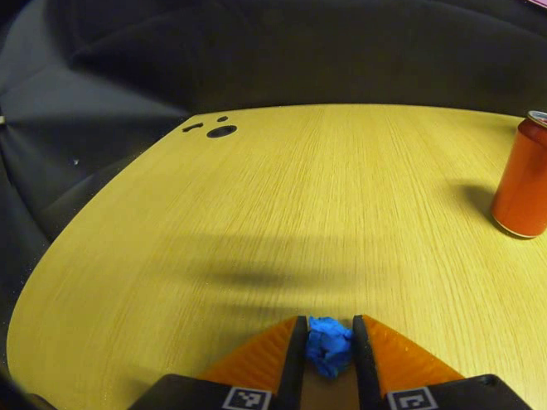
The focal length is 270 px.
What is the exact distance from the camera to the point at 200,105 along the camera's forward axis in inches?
20.94

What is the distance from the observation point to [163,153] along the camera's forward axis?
0.419 m

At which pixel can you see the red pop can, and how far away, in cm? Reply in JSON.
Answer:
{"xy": [536, 173], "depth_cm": 12.3}

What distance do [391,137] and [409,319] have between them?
0.964 feet

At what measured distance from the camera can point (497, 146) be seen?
11.19 inches

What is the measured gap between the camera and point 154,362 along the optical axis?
13.4cm

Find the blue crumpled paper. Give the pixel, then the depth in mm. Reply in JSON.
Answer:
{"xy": [329, 345], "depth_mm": 113}

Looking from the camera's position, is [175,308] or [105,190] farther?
[105,190]

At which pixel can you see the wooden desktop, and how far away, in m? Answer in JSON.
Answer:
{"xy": [307, 219], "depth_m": 0.228}

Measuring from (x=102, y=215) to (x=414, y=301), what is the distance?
35.0cm

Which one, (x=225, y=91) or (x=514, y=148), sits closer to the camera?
(x=514, y=148)

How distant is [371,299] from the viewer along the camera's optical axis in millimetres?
152

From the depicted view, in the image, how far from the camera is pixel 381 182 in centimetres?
25.5

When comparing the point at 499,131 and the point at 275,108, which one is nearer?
the point at 499,131

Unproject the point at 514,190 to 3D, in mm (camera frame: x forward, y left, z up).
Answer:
(148, -191, 15)

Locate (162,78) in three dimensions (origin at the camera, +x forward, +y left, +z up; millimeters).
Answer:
(470, 250, 298)

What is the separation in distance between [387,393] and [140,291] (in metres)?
0.193

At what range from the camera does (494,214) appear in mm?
178

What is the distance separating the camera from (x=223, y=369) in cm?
8.2

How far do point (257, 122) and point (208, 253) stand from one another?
32.8cm
